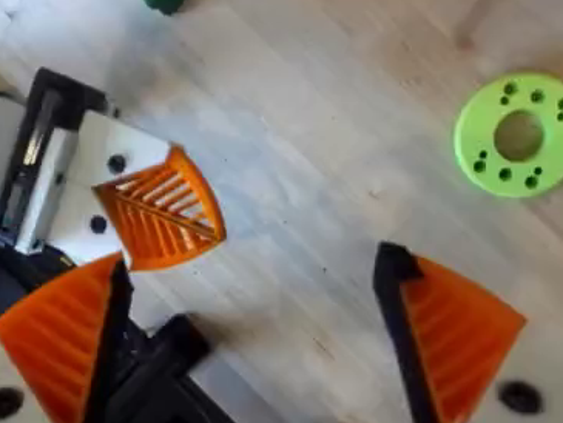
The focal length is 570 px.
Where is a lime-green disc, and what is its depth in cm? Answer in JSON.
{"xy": [536, 94], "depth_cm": 41.2}
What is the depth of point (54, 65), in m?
0.513
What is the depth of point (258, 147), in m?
0.480
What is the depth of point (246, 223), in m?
0.493
